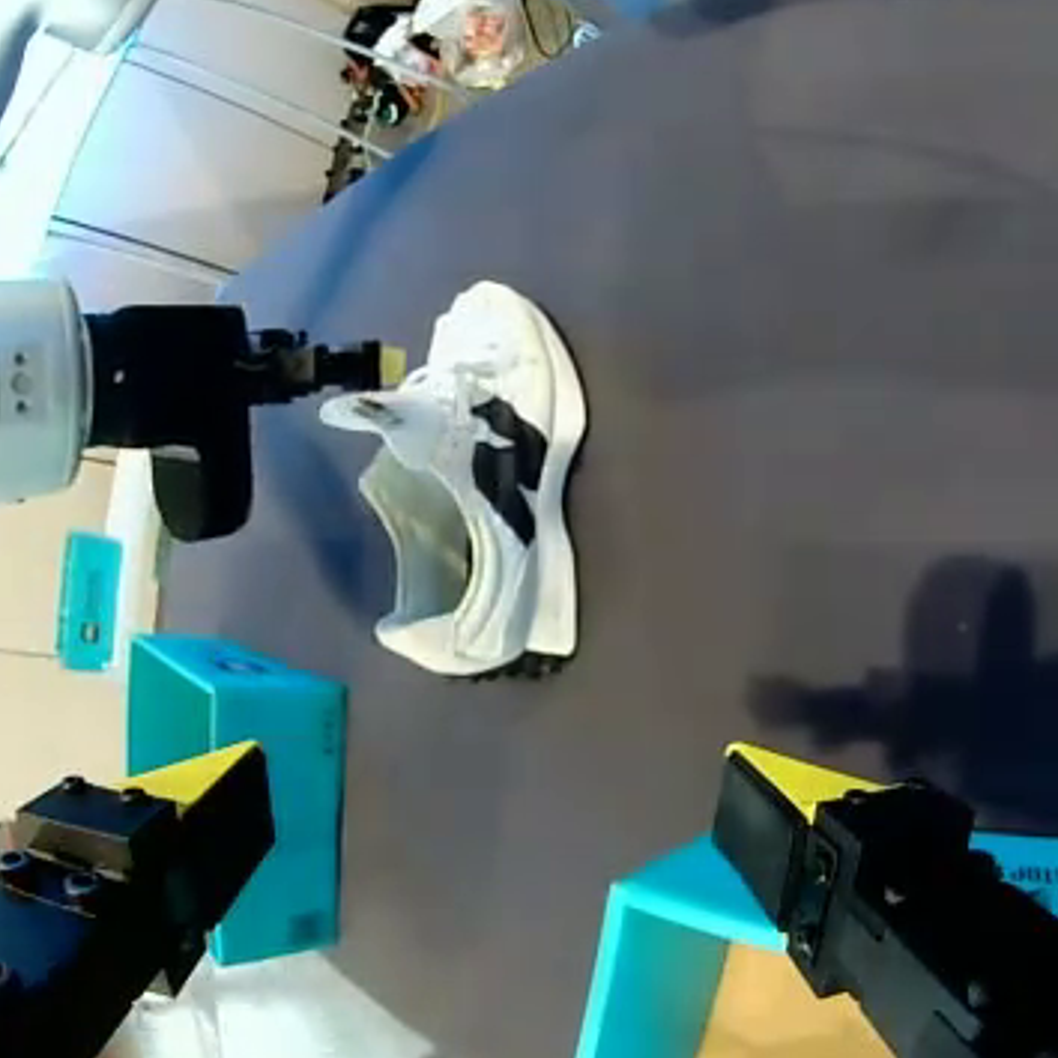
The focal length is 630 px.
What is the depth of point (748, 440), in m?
0.348
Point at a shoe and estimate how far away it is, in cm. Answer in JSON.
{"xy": [464, 485], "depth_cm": 37.8}
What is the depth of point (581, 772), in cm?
39.3
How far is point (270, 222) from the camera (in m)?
2.294
